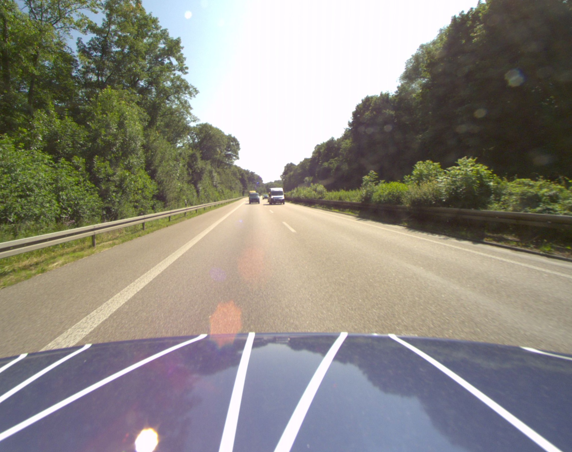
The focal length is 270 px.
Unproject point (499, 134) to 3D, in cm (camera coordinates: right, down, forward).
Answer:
(1909, -851, 2673)

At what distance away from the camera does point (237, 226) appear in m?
14.3

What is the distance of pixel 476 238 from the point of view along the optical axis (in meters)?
8.77

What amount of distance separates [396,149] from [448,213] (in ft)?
136

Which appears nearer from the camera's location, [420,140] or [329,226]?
[329,226]

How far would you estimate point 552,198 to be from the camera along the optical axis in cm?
812

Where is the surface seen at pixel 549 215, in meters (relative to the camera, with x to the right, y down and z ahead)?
(6.29, -0.33, 7.51)

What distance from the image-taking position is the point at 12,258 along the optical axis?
509 cm

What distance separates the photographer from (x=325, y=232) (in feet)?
38.3

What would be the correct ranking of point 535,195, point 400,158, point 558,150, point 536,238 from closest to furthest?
point 536,238, point 535,195, point 558,150, point 400,158

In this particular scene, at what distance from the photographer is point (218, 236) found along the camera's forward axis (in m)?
10.9

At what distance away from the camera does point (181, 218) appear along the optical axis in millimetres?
19893

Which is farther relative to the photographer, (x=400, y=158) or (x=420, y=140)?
(x=400, y=158)

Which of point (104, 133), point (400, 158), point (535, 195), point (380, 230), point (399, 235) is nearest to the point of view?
point (535, 195)

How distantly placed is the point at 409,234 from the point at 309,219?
7.03 m

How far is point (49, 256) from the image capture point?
7.00 m

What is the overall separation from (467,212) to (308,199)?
81.8 feet

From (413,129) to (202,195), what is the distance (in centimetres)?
3785

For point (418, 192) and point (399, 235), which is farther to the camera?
point (418, 192)

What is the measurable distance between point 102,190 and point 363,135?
5175cm

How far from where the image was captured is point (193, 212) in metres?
25.5

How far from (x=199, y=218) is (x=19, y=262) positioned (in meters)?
13.8

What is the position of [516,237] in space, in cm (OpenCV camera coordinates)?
(617, 23, 840)
